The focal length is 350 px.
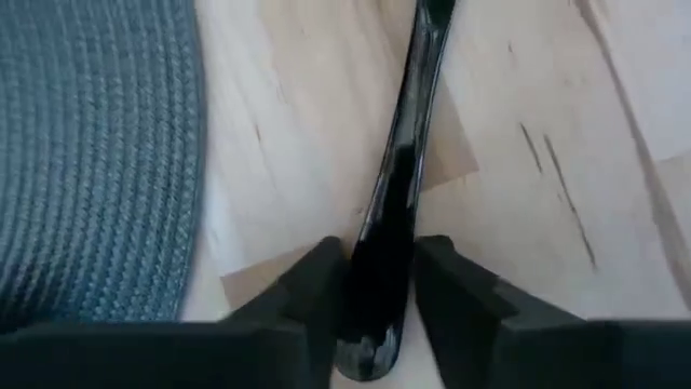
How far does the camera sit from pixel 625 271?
0.09m

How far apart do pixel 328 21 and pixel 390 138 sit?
36mm

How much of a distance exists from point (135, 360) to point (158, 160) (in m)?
0.08

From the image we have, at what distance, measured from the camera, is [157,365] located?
0.03m

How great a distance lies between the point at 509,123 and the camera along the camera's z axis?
0.298 feet

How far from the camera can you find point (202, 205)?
102 mm

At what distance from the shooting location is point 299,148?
0.10m

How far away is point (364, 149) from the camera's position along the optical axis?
0.314 ft

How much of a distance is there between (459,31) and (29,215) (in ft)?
0.46

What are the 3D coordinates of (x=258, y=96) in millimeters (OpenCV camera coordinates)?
(-23, -28, 98)

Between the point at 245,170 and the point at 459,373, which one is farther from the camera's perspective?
the point at 245,170

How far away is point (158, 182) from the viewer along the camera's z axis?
0.10m

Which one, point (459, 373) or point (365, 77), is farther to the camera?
point (365, 77)

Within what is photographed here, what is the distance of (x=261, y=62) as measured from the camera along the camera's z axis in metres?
0.10

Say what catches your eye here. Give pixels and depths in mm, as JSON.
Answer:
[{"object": "utensil", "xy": [427, 43], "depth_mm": 90}]

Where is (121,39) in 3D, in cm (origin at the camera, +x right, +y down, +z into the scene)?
(-6.5, -4.6, 10.2)

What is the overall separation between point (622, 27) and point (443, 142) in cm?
5.1
